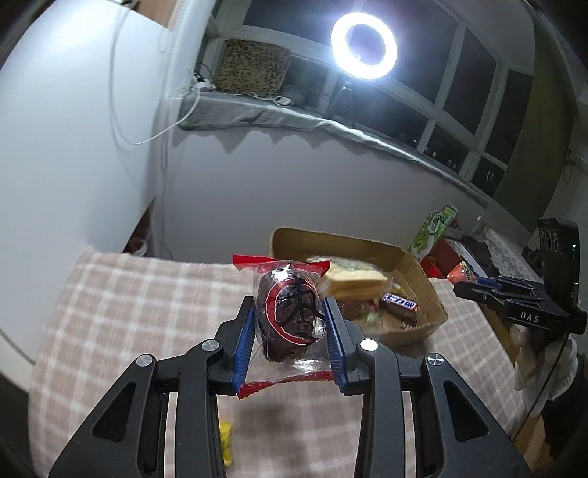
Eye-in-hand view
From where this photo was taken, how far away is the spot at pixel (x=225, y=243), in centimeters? 78.9 cm.
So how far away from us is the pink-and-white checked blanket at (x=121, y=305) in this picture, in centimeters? 21.1 cm.
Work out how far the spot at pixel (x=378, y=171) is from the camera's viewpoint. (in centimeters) 71.2 cm.
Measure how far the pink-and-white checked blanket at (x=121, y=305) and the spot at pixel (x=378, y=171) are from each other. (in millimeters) 788 mm.
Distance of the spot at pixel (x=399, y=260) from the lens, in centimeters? 38.5 cm.
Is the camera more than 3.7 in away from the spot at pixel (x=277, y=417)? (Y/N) Y.
